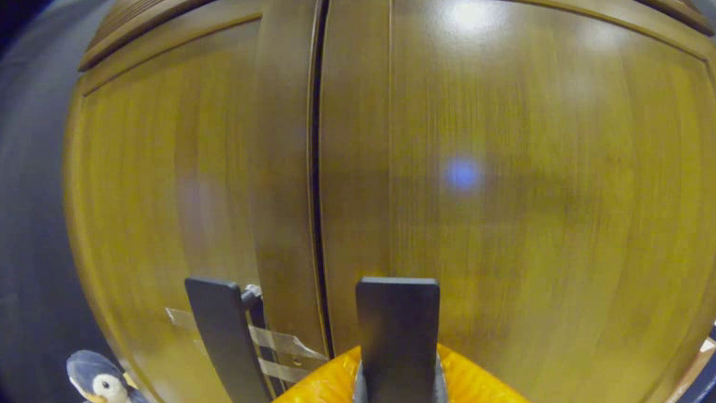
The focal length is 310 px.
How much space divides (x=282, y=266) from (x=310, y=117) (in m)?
0.079

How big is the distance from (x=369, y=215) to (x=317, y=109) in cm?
5.9

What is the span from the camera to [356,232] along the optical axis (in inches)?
5.27

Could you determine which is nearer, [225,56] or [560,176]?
[560,176]

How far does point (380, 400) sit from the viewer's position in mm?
105

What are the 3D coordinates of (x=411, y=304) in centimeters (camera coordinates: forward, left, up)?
(10.1, -1.9, -4.2)

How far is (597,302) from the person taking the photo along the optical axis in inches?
4.50

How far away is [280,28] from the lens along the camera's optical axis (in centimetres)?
12.9

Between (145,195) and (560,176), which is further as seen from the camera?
(145,195)

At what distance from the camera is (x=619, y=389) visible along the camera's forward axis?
0.113 m

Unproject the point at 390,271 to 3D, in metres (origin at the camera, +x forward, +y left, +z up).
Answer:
(0.134, -0.014, -0.036)

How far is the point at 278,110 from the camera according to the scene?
0.133 metres

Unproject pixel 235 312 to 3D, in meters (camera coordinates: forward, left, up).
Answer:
(0.113, 0.053, -0.051)

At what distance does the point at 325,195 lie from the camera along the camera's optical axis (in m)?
0.134

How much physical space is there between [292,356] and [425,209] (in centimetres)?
11.7

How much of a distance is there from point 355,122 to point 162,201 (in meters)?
0.132

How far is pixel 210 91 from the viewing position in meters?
0.147

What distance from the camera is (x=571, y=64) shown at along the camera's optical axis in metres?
0.105

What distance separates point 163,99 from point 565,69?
0.734 feet

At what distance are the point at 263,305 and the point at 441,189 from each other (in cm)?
11.1

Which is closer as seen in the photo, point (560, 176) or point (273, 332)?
point (560, 176)
